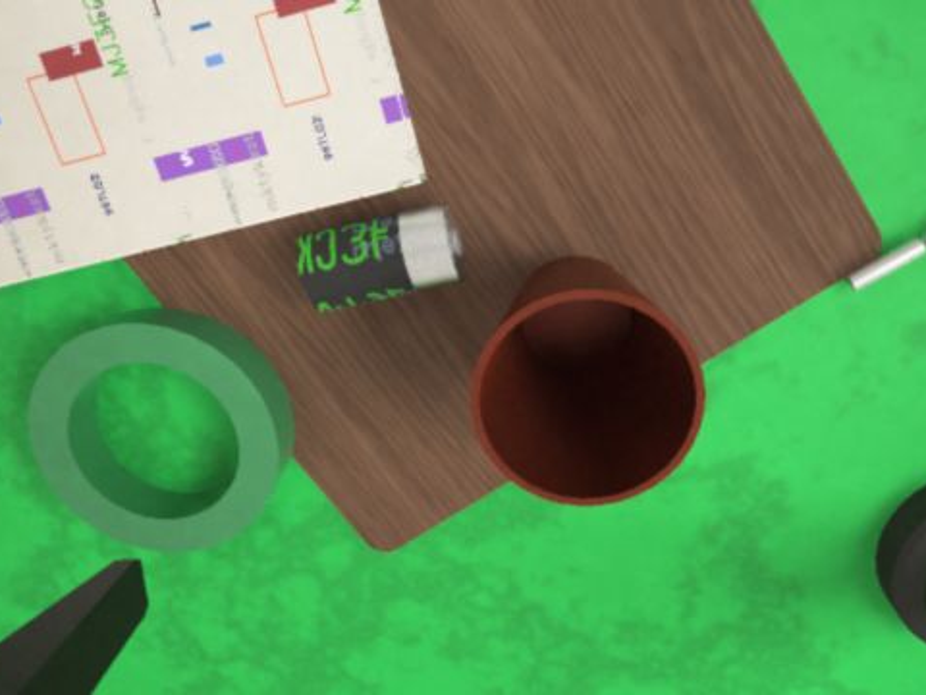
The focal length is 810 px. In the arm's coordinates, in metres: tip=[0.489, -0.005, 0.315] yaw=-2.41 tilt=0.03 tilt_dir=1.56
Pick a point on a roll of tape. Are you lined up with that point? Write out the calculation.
Roll of tape: pixel (118, 489)
Where the gripper would land: (538, 231)
Offset right in the image ≈ -0.195 m
Offset up in the image ≈ -0.115 m
Image right, in the arm's axes = (cos(yaw), sin(yaw)) = (cos(-2.41), sin(-2.41)) = (-0.744, -0.668)
Image up, in the arm's axes = (-sin(yaw), cos(yaw)) = (0.668, -0.744)
Move = offset right × image right + offset up × image up = -0.195 × (-0.744, -0.668) + (-0.115) × (0.668, -0.744) = (0.068, 0.216) m
Target = tip + move = (0.489, -0.005) + (0.068, 0.216) = (0.557, 0.211) m
Distance to move = √(0.068² + 0.216²) = 0.226 m
Lined up (within 0.02 m)? 0.226 ≥ 0.02, so no
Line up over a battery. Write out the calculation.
Battery: pixel (381, 257)
Where the gripper would land: (538, 231)
Offset right in the image ≈ -0.061 m
Offset up in the image ≈ -0.004 m
Image right, in the arm's axes = (cos(yaw), sin(yaw)) = (cos(-2.41), sin(-2.41)) = (-0.744, -0.668)
Image up, in the arm's axes = (-sin(yaw), cos(yaw)) = (0.668, -0.744)
Move = offset right × image right + offset up × image up = -0.061 × (-0.744, -0.668) + (-0.004) × (0.668, -0.744) = (0.043, 0.044) m
Target = tip + move = (0.489, -0.005) + (0.043, 0.044) = (0.532, 0.039) m
Distance to move = √(0.043² + 0.044²) = 0.062 m
Lined up before moving (within 0.02 m)? 0.062 ≥ 0.02, so no
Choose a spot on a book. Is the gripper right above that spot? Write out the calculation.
Book: pixel (139, 122)
Where the gripper would land: (538, 231)
Offset right in the image ≈ -0.156 m
Offset up in the image ≈ 0.048 m
Image right, in the arm's axes = (cos(yaw), sin(yaw)) = (cos(-2.41), sin(-2.41)) = (-0.744, -0.668)
Image up, in the arm's axes = (-sin(yaw), cos(yaw)) = (0.668, -0.744)
Move = offset right × image right + offset up × image up = -0.156 × (-0.744, -0.668) + 0.048 × (0.668, -0.744) = (0.148, 0.068) m
Target = tip + move = (0.489, -0.005) + (0.148, 0.068) = (0.637, 0.063) m
Distance to move = √(0.148² + 0.068²) = 0.163 m
Lined up (within 0.02 m)? 0.163 ≥ 0.02, so no
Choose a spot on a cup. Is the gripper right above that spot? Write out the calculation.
Cup: pixel (587, 387)
Where the gripper would land: (538, 231)
Offset right in the image ≈ 0.020 m
Offset up in the image ≈ -0.062 m
Image right, in the arm's axes = (cos(yaw), sin(yaw)) = (cos(-2.41), sin(-2.41)) = (-0.744, -0.668)
Image up, in the arm's axes = (-sin(yaw), cos(yaw)) = (0.668, -0.744)
Move = offset right × image right + offset up × image up = 0.020 × (-0.744, -0.668) + (-0.062) × (0.668, -0.744) = (-0.056, 0.033) m
Target = tip + move = (0.489, -0.005) + (-0.056, 0.033) = (0.433, 0.028) m
Distance to move = √((-0.056)² + 0.033²) = 0.065 m
Lined up (within 0.02 m)? 0.065 ≥ 0.02, so no
